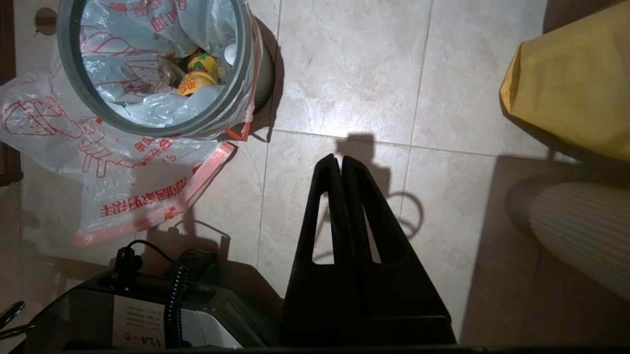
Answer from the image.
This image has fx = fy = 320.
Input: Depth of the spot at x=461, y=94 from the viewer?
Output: Approximately 64 cm.
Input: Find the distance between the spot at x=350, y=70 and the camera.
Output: Approximately 66 cm.
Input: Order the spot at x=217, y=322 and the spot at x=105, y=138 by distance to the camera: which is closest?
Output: The spot at x=217, y=322.
